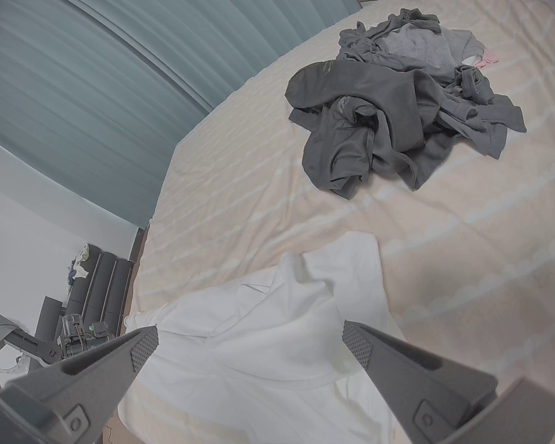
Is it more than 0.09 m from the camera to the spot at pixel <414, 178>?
Yes

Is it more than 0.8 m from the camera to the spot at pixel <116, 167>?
Yes

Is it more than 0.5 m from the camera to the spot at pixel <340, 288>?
No

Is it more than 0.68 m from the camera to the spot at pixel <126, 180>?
Yes

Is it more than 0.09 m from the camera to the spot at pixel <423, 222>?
Yes

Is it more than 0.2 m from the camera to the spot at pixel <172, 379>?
Yes

